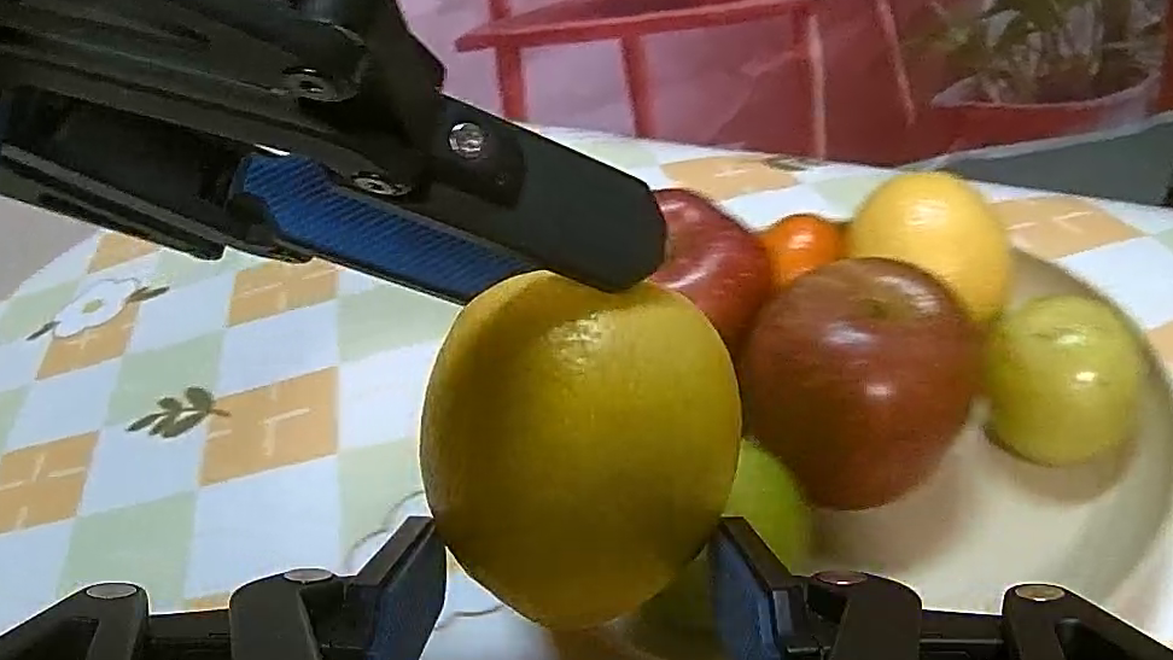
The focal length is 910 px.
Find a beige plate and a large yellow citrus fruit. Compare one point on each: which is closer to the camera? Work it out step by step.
Beige plate: at (990, 523), depth ≈ 21.9 cm
Large yellow citrus fruit: at (581, 419), depth ≈ 12.5 cm
Depths: 12.5 < 21.9
Answer: large yellow citrus fruit
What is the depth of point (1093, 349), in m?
0.212
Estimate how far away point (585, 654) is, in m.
0.219
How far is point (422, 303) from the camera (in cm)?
37.9
